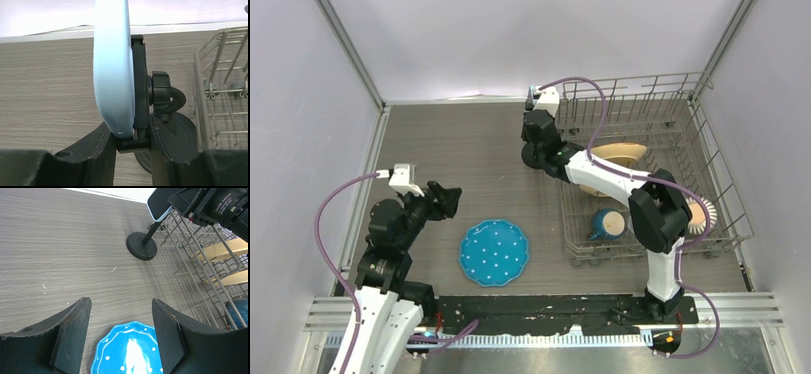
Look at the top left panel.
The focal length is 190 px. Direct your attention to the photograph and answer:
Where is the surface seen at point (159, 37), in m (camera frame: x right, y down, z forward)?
(0.077, -0.121, 0.414)

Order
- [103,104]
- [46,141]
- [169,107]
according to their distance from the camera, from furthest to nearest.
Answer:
[46,141]
[169,107]
[103,104]

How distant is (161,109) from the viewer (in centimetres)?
17.6

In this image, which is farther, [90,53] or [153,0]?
[90,53]

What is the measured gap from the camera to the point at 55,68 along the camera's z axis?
1.447ft

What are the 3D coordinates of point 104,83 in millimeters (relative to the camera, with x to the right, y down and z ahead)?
(-7, -3, 67)

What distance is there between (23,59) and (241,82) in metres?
0.475

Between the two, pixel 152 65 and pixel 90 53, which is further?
pixel 90 53

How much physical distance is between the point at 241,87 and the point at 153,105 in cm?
24.6

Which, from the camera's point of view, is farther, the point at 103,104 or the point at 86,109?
the point at 86,109

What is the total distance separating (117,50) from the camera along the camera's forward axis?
0.068 meters

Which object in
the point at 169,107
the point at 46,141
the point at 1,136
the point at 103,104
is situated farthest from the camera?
the point at 1,136

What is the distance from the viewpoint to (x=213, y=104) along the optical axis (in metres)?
0.326

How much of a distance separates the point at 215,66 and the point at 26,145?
1.191 ft

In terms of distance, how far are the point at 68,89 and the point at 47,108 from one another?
0.057 meters

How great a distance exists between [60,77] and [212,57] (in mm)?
321

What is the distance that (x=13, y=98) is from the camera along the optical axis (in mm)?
432

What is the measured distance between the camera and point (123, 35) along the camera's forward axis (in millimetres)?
71

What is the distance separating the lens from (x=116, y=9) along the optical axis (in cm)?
7.4

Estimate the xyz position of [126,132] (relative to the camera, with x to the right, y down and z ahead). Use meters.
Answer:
(0.001, 0.022, 0.104)

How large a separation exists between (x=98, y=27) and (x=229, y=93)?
32.3 cm

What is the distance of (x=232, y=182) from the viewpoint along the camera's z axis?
1.16 inches

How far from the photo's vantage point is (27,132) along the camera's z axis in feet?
1.267
